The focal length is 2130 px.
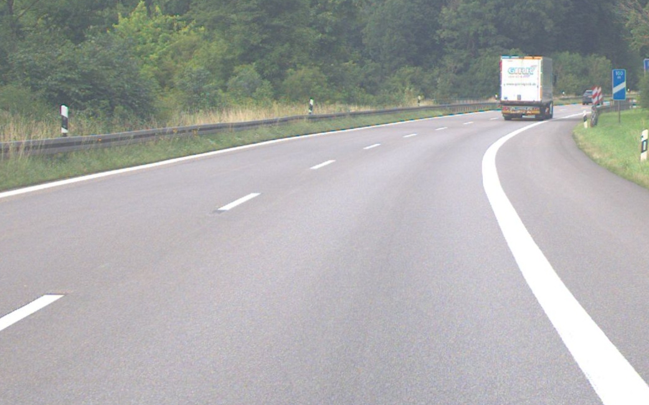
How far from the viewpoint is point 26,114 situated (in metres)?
45.9

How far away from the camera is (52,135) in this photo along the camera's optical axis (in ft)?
146

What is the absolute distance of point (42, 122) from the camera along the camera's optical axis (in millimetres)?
46122

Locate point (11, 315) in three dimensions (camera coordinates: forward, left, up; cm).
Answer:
(1496, 217, -78)

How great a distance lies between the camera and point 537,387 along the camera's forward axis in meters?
11.6

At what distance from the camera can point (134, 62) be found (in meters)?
62.7

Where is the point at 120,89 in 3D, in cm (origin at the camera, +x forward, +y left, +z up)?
(6002, 570, 316)

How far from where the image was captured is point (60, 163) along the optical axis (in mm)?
39243

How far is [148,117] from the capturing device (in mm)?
60928

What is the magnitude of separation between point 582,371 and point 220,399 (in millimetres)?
2351

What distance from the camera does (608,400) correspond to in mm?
10973

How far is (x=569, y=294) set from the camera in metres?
16.9

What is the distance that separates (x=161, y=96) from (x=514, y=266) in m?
43.3

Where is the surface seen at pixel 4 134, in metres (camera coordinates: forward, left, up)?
(39.90, 5.93, 1.26)
